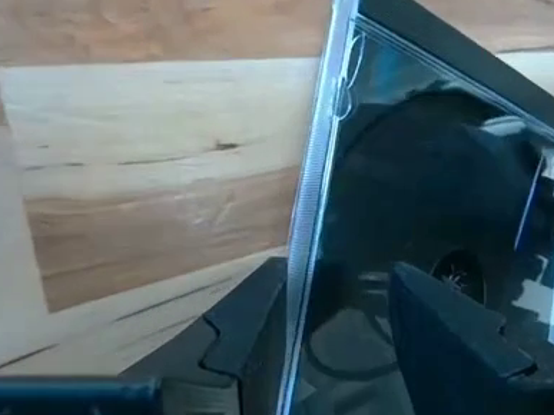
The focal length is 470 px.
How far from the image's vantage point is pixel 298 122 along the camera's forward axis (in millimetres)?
119

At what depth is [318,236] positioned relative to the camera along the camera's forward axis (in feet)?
0.39

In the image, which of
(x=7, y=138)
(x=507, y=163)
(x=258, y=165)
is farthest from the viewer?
(x=507, y=163)

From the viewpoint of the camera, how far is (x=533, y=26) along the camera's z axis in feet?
0.58

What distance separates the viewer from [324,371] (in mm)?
117

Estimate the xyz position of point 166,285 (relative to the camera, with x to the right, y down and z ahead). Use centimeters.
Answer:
(-2.4, 1.7, 10.1)

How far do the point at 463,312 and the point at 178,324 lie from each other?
0.06m

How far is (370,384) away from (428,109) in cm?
8.2

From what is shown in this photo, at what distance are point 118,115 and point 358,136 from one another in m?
0.06

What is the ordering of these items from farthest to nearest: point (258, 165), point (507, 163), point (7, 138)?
point (507, 163)
point (258, 165)
point (7, 138)

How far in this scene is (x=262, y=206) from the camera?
0.374 feet

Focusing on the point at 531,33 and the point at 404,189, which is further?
the point at 531,33

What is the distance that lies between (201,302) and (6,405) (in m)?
0.07

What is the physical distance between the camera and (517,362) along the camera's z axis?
6.1 centimetres

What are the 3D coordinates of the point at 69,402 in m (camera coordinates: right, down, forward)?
(-0.015, 0.015, 0.035)

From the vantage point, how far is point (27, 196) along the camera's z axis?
8.6 cm

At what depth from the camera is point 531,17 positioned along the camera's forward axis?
0.583 feet

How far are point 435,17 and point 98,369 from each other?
0.430ft

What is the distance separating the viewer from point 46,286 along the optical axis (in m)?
0.09

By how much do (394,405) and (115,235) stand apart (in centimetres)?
9.0

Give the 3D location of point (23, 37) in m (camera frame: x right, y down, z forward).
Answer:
(-0.045, -0.030, 0.085)

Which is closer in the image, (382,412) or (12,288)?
(12,288)

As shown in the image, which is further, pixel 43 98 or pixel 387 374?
pixel 387 374
